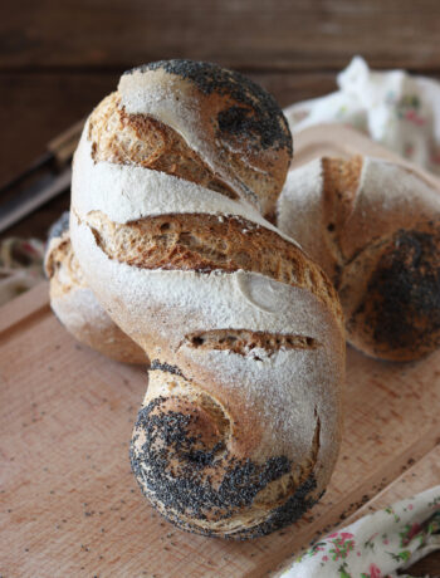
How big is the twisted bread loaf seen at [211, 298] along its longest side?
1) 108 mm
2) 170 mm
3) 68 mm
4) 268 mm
2
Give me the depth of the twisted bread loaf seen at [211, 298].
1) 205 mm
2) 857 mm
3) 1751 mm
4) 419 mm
4
